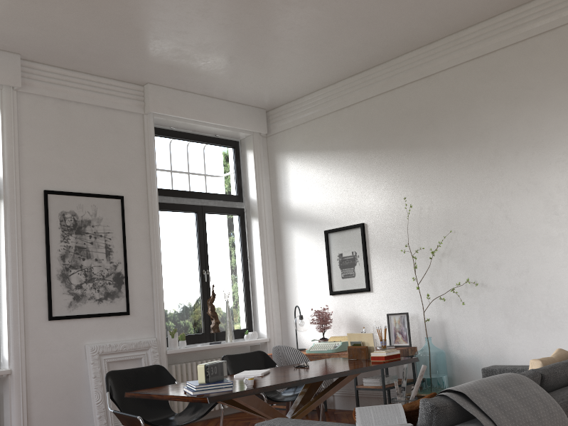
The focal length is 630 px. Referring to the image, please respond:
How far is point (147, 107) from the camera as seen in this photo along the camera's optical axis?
7.45m

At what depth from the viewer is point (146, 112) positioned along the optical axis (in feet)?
24.5

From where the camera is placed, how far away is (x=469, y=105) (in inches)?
256

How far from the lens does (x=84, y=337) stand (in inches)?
258

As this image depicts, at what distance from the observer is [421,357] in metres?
6.26

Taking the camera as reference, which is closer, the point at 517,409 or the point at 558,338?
the point at 517,409

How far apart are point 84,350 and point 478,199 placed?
4.34m

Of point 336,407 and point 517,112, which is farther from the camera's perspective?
point 336,407

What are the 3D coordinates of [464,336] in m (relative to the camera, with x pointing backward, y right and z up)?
(-6.40, 1.87, -1.28)

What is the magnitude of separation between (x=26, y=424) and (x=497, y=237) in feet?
16.1

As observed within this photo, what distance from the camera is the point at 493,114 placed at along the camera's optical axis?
631 cm

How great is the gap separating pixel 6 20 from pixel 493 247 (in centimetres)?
502

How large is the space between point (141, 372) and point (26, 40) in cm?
335

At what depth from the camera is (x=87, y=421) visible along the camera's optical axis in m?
6.41

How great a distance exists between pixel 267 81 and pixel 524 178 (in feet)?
10.7

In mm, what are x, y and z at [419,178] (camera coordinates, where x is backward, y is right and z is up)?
(-6921, 1490, 384)

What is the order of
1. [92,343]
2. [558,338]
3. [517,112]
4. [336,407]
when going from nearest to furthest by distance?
[558,338] < [517,112] < [92,343] < [336,407]

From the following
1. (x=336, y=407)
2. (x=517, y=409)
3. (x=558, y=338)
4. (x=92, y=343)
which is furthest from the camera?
(x=336, y=407)

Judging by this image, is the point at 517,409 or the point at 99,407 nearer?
the point at 517,409

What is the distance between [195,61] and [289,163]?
2.07 m

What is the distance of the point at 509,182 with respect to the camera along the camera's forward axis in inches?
242

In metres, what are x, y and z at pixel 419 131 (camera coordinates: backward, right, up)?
(-6.96, 1.49, 0.90)

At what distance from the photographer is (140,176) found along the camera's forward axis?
24.1 ft
